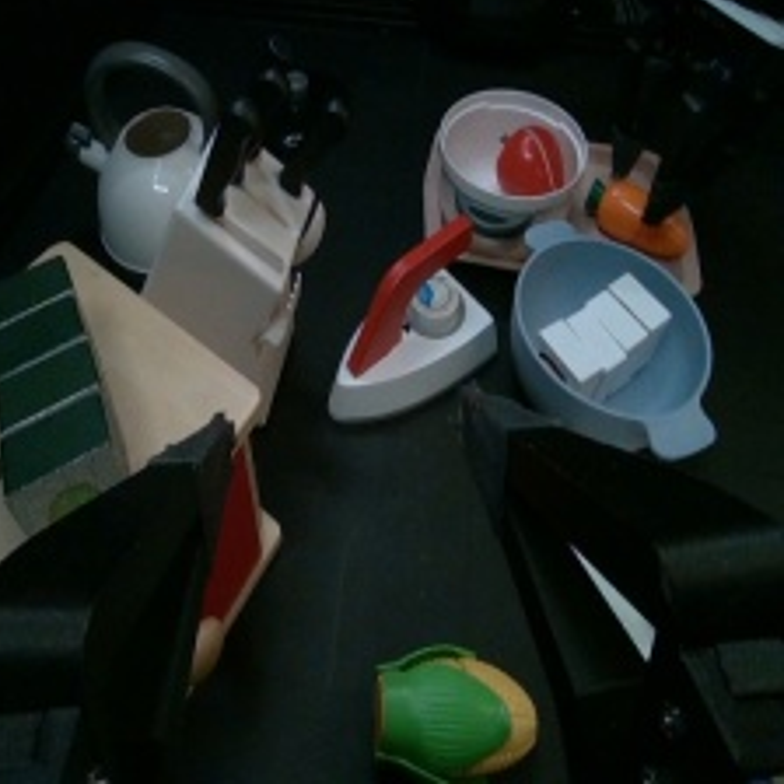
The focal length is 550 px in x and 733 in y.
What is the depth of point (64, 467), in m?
0.186
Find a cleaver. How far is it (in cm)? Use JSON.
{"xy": [229, 155], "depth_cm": 25.5}
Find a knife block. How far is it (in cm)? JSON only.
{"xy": [253, 225], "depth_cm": 29.4}
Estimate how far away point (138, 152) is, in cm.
43.8
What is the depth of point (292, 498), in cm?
34.3
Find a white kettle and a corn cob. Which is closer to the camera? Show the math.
White kettle: at (138, 155), depth ≈ 43.6 cm
Corn cob: at (449, 715), depth ≈ 24.3 cm
Compare the depths: 24.3 < 43.6
Closer: corn cob
